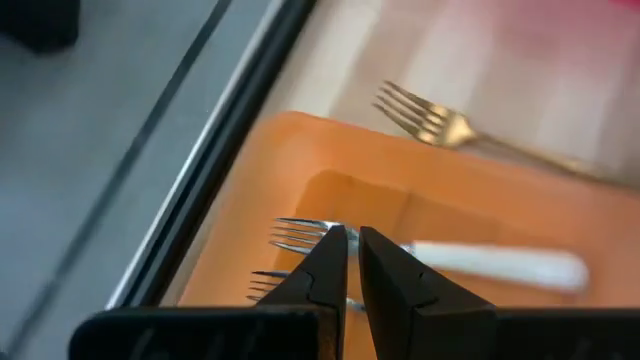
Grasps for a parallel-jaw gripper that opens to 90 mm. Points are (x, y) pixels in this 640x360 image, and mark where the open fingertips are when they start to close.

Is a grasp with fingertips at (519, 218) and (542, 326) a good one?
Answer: Yes

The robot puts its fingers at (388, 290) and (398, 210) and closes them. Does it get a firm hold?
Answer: No

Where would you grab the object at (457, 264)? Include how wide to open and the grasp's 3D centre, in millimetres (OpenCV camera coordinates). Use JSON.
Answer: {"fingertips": [[492, 301], [493, 227]], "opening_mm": 40, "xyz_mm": [94, 44, 177]}

